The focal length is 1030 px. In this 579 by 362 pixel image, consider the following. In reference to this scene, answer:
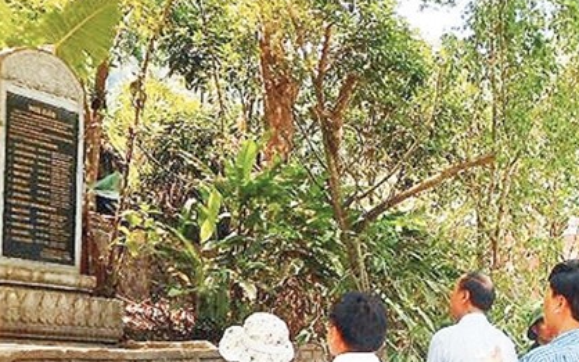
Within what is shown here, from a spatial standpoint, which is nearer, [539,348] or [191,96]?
[539,348]

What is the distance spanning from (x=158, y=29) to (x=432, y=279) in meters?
3.85

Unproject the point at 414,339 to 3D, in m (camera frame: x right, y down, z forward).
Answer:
(1.23, 1.56, 10.11)

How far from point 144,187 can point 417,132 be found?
4.13m

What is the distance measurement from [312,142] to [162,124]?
334 centimetres

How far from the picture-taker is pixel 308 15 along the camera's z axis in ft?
37.8

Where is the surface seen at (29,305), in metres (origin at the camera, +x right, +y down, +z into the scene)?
(-1.82, 0.87, 7.14)

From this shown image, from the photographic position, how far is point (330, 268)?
1005 cm

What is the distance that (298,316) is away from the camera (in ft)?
33.1

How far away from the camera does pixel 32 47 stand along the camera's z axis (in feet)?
25.9

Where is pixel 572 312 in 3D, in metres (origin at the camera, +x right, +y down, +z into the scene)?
(0.95, 0.44, 3.44)

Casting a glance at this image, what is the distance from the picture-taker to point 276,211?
33.2 feet

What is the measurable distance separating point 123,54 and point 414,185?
16.7 ft

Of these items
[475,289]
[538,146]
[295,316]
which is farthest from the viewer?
[538,146]

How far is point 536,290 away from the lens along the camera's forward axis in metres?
13.9

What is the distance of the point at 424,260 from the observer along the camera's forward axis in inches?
433

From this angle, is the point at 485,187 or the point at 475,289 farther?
the point at 485,187

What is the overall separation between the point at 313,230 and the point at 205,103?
7.01m

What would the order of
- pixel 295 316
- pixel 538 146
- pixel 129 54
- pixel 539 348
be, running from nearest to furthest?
pixel 539 348, pixel 295 316, pixel 538 146, pixel 129 54

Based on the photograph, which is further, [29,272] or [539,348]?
[29,272]

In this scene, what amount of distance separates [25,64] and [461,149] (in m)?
7.15

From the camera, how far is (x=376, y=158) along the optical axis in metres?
13.8

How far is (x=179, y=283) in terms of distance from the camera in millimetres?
10043
